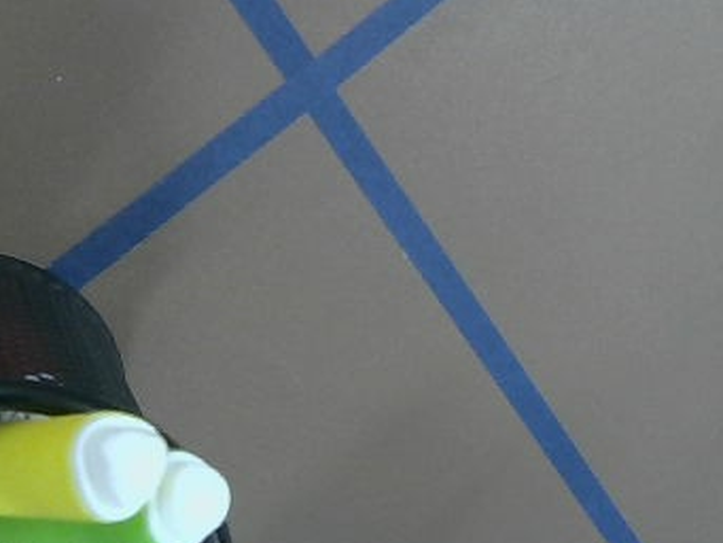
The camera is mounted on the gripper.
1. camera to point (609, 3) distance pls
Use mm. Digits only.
292
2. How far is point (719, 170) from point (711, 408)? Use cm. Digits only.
8.8
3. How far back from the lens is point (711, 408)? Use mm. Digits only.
354
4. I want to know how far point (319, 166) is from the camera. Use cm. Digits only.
27.0
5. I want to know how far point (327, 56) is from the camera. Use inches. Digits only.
10.3
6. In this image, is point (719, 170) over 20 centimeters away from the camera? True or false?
True
